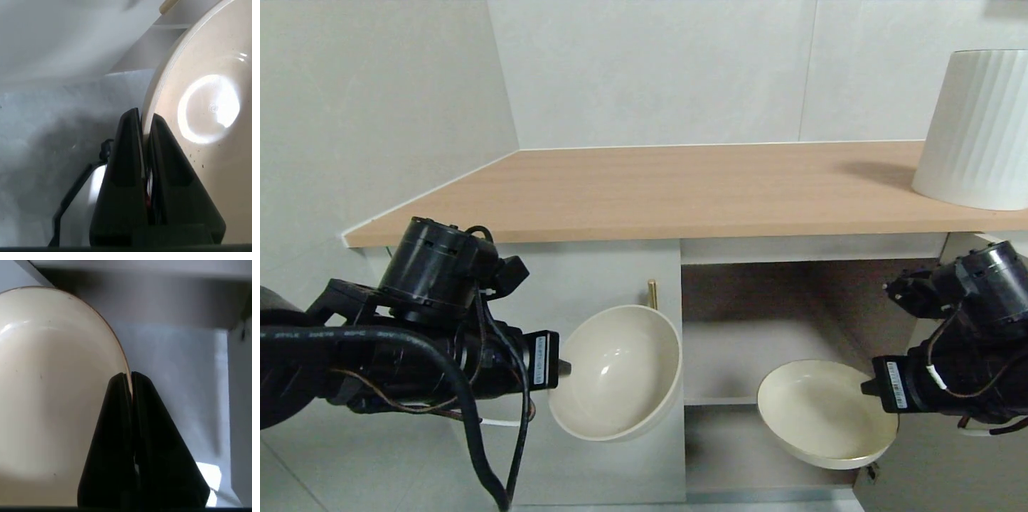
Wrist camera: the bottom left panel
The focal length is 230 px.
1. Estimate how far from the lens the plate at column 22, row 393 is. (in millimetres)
roughly 187mm
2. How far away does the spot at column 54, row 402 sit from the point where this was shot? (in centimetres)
roughly 18.5cm
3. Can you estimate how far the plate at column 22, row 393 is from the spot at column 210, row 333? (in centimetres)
roughly 67.6cm
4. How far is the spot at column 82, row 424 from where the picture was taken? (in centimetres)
roughly 18.0cm
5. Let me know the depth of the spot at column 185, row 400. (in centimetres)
roughly 74.9cm
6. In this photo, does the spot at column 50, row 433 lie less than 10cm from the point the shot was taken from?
no
